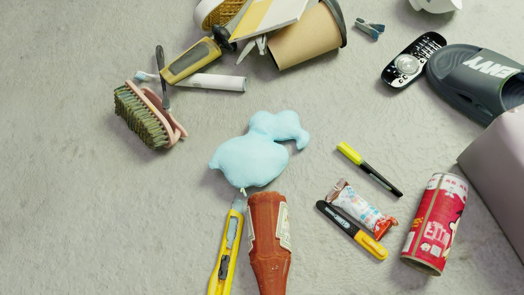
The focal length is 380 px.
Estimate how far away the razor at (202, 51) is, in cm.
67.4
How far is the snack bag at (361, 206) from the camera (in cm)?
54.7
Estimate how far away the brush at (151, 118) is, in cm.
65.5
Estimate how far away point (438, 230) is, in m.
0.485
